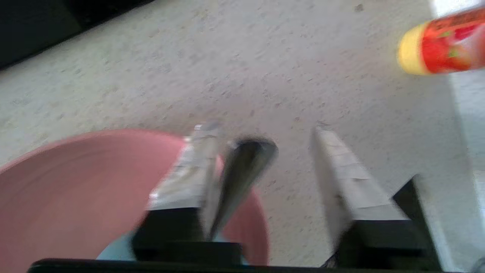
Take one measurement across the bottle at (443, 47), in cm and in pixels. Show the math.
True size ≈ 5.2 cm
Endpoints: (439, 18), (447, 72)
Apparent size = √((447 - 439)² + (72 - 18)²) = 55 px
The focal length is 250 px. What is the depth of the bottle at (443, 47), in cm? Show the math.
Distance = focal length · true size / apparent size = 250 · 5.2 / 55 = 23.6 cm
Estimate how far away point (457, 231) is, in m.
0.360
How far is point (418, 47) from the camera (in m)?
0.245
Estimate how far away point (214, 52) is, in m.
0.187
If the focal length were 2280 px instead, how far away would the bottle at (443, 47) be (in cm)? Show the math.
Distance = focal length · true size / apparent size = 2280 · 5.2 / 55 = 215.6 cm
